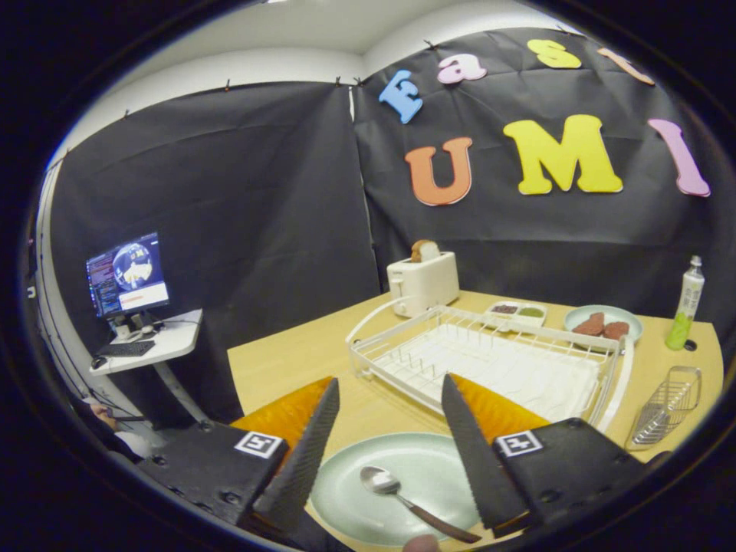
Which is further off, the two-part sauce dish @ (x=517, y=310) or point (x=494, y=252)? Answer in a sentence. Point (x=494, y=252) is the more distant one.
how far away is the two-part sauce dish @ (x=517, y=310) from the white toaster @ (x=423, y=281)
(Unit: metres) No need to be exact. Tell me briefly. Around 0.28 m, point to point.
Give me the depth of the white toaster @ (x=423, y=281). (Unit: metres) No need to be exact. Answer in a sentence. It's about 0.62 m away.
I'm checking: point (x=345, y=204) further than 0.77 m from the camera? Yes.
At what distance from the camera does point (x=196, y=211) appear? (Unit: metres) No need to be exact. Tell me briefly. About 0.72 m from the camera.
